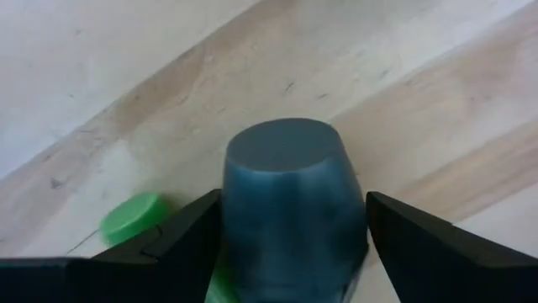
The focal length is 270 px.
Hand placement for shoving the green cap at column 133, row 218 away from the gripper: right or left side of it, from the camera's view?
right

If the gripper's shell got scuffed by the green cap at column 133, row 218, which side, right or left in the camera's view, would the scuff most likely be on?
left

